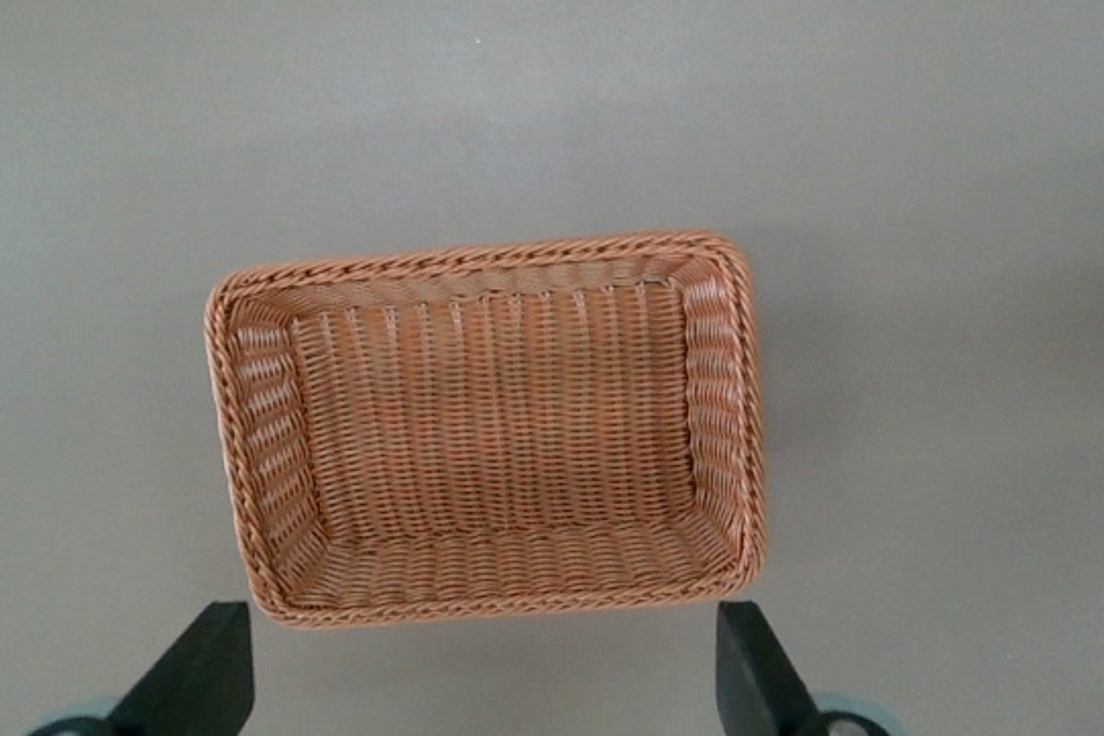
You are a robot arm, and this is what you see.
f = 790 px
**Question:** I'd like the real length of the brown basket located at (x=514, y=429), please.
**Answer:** 342mm

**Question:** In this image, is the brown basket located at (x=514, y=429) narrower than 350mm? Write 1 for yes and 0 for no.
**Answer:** 1

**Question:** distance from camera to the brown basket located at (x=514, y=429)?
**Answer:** 564mm

